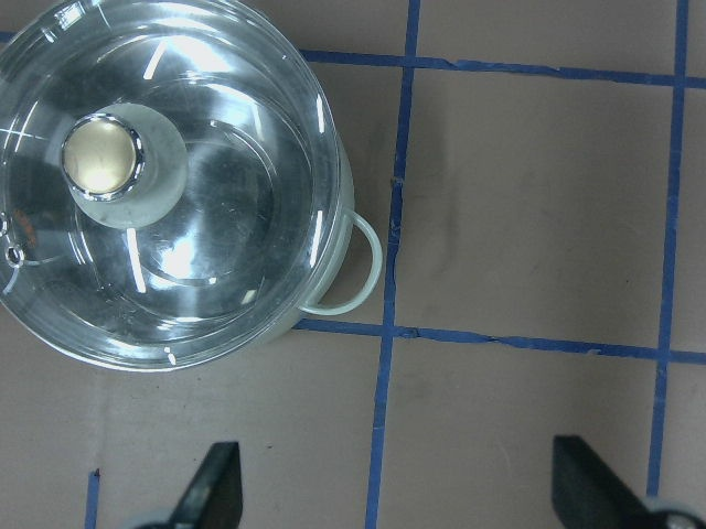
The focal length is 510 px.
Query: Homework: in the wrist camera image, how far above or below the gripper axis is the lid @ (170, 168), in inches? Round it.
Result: 4 up
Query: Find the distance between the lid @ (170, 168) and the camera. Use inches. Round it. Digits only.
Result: 11
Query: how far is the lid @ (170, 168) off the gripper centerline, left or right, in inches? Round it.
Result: 5 to the left
